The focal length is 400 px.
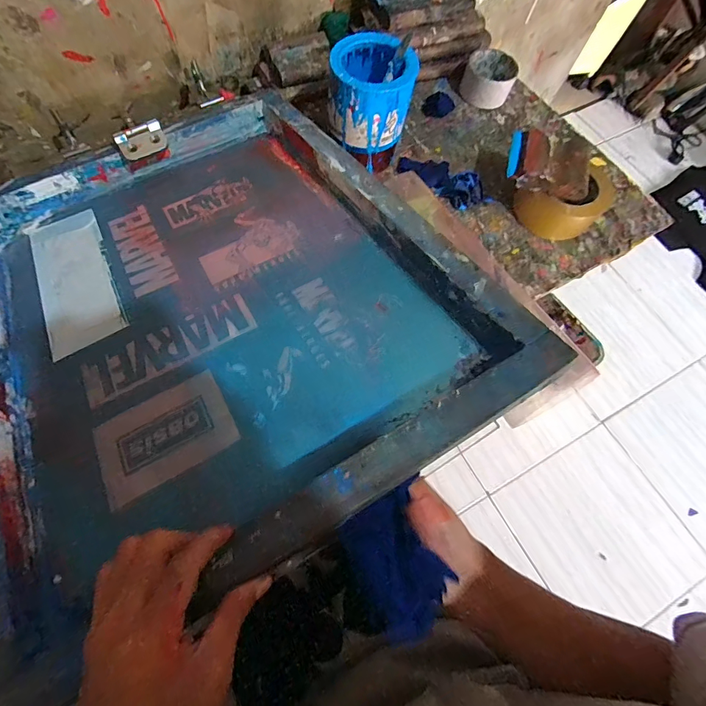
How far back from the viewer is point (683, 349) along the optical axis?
51.57 inches

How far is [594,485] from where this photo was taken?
3.750ft

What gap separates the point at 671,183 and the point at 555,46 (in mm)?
942

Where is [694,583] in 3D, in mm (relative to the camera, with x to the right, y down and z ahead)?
(816, 550, 1078)

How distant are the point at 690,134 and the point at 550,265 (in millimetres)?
1642

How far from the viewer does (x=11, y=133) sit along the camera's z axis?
524 mm

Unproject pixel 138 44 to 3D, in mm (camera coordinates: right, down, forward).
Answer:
(-307, -440, 517)

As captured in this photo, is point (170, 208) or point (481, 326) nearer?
point (481, 326)

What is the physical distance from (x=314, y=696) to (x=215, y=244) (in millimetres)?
473

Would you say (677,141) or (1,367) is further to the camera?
(677,141)

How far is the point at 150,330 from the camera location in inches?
15.43

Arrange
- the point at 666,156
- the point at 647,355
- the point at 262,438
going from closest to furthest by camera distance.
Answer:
1. the point at 262,438
2. the point at 647,355
3. the point at 666,156

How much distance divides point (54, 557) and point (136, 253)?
315 millimetres

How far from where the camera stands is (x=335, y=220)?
471 mm

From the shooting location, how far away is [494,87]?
0.634 metres

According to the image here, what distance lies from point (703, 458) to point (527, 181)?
1.104m

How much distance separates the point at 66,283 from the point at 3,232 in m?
0.141

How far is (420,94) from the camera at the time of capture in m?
0.674

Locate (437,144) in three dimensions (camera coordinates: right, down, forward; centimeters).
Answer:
(12.9, -33.2, 62.5)

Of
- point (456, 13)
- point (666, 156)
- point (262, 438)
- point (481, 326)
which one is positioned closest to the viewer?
point (262, 438)

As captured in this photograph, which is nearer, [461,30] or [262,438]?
[262,438]

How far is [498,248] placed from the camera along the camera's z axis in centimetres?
57.1

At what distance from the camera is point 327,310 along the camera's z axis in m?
0.402
